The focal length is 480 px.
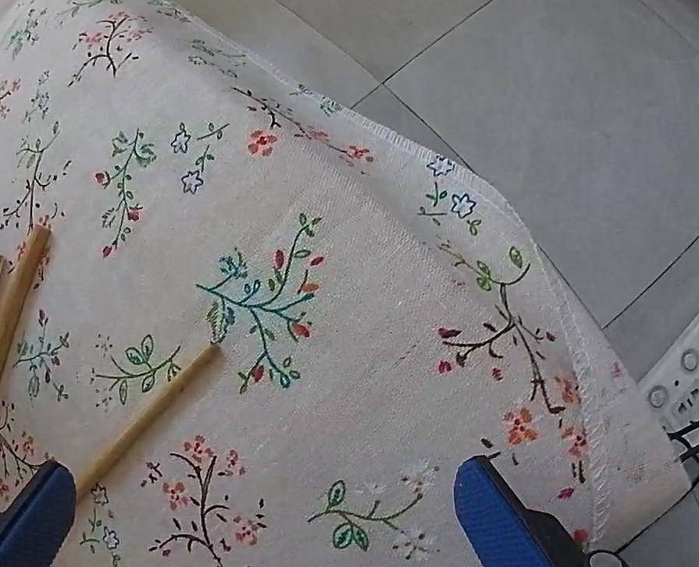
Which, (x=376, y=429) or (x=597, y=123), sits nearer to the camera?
(x=376, y=429)

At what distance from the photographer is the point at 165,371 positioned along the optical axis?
0.508ft

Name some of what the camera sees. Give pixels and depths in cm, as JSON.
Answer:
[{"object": "single stick", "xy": [148, 416], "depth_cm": 15.4}]

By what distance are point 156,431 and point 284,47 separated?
1.490ft

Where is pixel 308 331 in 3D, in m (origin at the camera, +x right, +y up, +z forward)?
(-0.012, -0.014, 0.142)

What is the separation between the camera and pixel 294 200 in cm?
15.0

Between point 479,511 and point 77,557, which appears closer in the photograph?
point 479,511

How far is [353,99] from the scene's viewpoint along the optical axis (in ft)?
1.474

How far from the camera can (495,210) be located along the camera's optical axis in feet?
0.530

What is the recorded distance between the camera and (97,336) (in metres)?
0.166

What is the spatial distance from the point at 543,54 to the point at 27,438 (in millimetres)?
499

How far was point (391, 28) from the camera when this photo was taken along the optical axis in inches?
17.69

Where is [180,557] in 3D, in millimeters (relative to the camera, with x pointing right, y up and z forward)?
(-57, -96, 142)

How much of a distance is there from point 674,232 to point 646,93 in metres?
0.134

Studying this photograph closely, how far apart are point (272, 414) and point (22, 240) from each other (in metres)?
0.154

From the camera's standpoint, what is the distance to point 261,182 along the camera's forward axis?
0.154 metres

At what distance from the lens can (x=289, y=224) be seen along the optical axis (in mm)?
149
